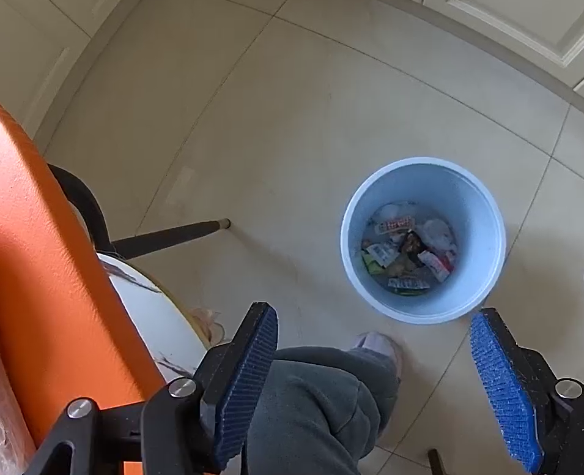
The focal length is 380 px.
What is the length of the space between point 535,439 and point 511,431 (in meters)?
0.014

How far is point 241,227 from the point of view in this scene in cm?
81.0

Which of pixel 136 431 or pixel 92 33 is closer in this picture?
pixel 136 431

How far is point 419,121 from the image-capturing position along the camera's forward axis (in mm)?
742

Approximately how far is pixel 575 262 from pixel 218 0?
1.080 m

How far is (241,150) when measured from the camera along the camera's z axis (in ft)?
2.667

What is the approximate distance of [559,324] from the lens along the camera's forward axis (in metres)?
0.662

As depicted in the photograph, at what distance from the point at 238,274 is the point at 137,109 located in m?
0.478

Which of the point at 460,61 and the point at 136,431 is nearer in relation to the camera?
the point at 136,431

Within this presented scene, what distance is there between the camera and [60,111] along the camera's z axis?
88.9 centimetres

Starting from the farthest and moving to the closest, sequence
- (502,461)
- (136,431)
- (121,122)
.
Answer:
(121,122)
(502,461)
(136,431)

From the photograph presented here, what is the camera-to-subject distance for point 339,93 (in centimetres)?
77.9

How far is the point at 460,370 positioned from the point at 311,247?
0.394 meters

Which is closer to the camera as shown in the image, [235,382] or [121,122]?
[235,382]

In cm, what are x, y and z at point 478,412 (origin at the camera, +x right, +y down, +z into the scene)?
(36.3, 37.1, 66.9)

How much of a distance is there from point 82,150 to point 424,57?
0.883 metres

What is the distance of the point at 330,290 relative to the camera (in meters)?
0.773

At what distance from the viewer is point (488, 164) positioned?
0.708 m

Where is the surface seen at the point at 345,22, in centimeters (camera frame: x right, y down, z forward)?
(10.6, -49.0, 78.2)

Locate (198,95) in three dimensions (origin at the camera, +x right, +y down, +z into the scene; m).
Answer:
(-0.228, -0.321, 0.838)

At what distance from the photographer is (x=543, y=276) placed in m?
0.683

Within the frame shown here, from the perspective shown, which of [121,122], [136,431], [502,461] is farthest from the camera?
[121,122]

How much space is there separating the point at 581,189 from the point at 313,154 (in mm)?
605
